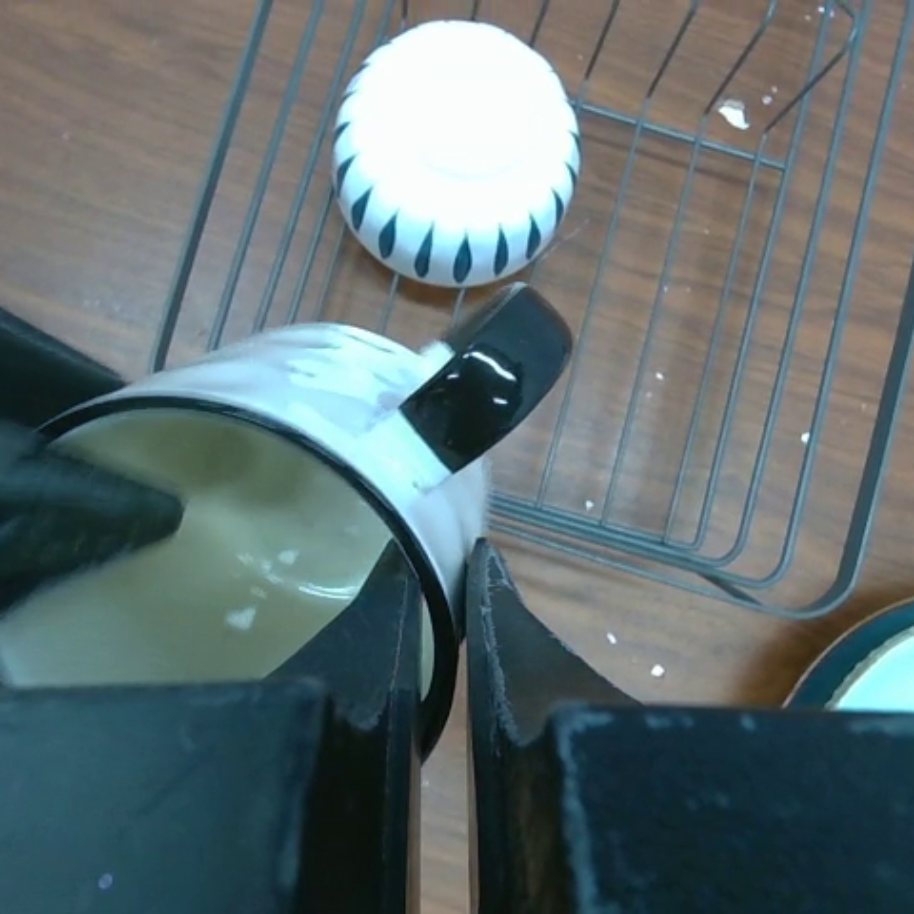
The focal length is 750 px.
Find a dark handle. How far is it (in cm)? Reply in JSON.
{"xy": [515, 347], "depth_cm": 11.5}
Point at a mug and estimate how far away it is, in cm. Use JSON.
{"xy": [315, 442], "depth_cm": 11.3}
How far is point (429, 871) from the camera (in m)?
0.349
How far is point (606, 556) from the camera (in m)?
0.364
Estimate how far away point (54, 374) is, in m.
0.136
